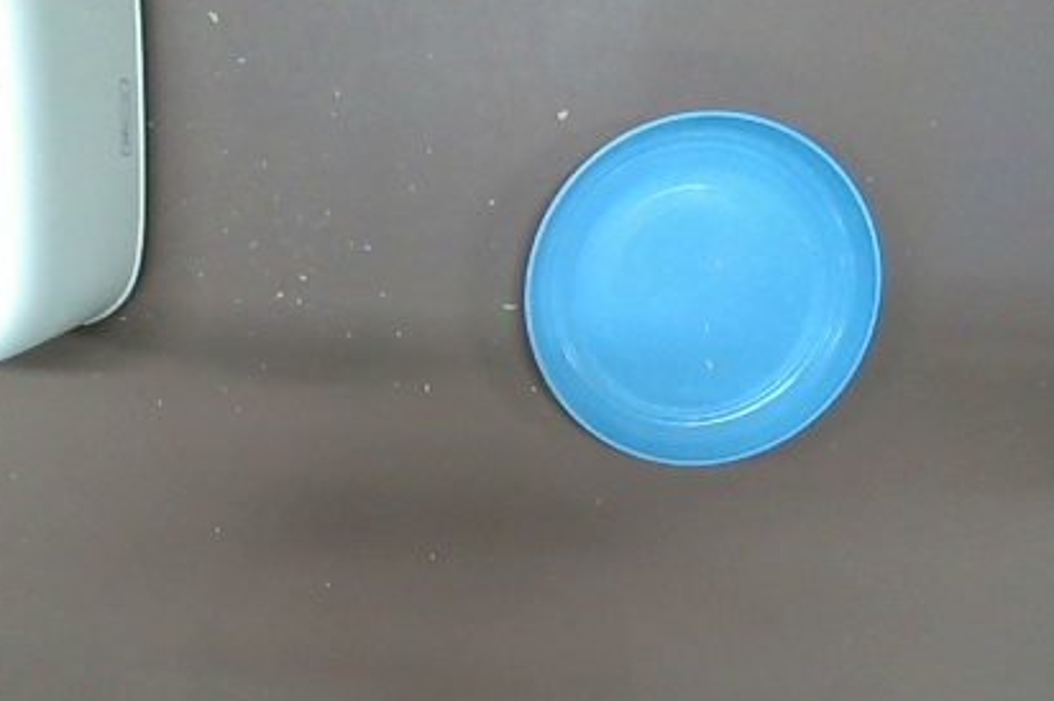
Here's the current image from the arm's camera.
### With the camera turning rightward, would whatever is at the centre of the current view leave the shot earlier or later than the blue plate at (704, 277)?
Earlier

### Which direction, left or right, would you tug the blue plate at (704, 277) to get it nearer the middle of the image?
Left

